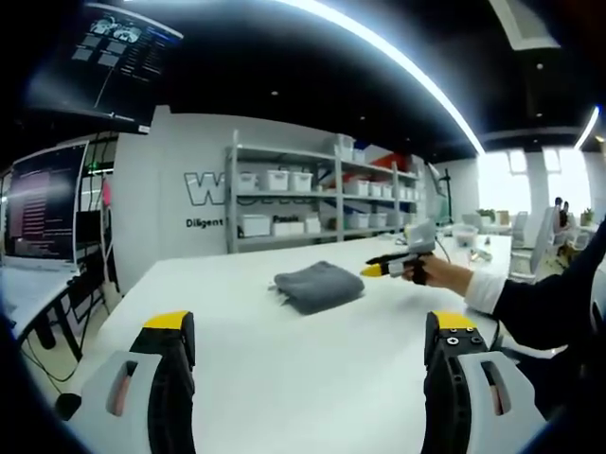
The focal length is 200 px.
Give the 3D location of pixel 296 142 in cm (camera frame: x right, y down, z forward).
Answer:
(-16.6, -143.8, 324.8)

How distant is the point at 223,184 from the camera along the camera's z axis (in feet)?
8.640

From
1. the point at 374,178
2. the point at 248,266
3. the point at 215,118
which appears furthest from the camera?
the point at 374,178

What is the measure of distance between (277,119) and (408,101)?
2.224 meters

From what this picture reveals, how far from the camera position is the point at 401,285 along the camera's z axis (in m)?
0.534

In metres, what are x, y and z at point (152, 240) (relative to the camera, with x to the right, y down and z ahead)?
(-2.027, 0.196, 2.077)

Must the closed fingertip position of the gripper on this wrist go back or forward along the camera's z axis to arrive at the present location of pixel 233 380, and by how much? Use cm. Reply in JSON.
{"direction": "forward", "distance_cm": 7.0}

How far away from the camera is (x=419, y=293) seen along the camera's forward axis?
1.467 ft

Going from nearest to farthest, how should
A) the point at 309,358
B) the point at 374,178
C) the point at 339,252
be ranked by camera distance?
1. the point at 309,358
2. the point at 339,252
3. the point at 374,178

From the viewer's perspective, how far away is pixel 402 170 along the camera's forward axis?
470.1cm

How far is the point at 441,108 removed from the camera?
8.242 ft

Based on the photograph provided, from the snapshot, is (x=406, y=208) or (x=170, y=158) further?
(x=406, y=208)

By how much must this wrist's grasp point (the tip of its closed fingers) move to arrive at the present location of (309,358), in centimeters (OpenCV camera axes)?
(0.7, 14.8, 12.8)

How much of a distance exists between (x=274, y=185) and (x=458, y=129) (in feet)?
13.684

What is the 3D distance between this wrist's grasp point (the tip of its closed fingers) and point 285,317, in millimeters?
307

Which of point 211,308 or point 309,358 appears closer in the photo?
point 309,358

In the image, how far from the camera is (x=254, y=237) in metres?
2.393

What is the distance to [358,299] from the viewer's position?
46.7cm

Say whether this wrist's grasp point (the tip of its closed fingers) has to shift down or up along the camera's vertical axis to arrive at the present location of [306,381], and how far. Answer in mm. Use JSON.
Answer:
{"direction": "down", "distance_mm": 151}

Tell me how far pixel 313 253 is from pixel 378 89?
264.2 cm

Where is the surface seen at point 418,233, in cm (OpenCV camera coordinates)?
(24.8, 1.6, 39.4)

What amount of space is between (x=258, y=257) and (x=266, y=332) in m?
0.707

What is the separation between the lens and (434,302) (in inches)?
15.16

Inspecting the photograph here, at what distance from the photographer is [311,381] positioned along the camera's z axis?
202 mm

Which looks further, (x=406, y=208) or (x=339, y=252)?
(x=406, y=208)

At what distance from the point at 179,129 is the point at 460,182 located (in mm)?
6929

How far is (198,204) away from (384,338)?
107.79 inches
